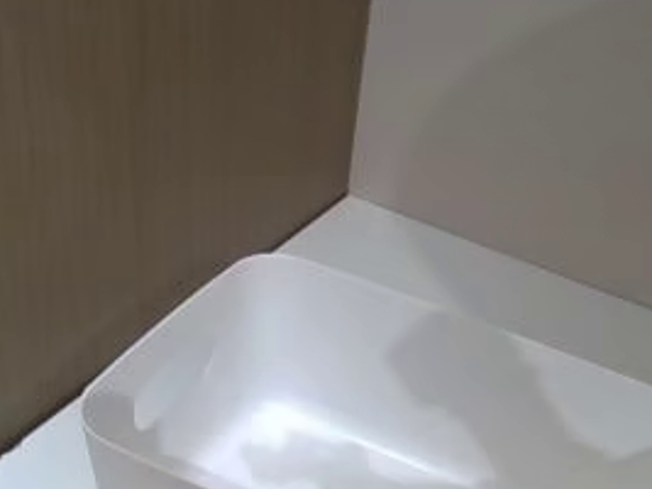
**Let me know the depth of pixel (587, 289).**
approximately 80.3 centimetres

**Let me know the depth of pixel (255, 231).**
approximately 77.9 centimetres

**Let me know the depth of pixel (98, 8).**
approximately 53.9 centimetres

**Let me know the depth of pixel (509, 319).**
approximately 76.2 centimetres

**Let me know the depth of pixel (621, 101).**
approximately 73.2 centimetres

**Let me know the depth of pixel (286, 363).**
approximately 62.6 centimetres

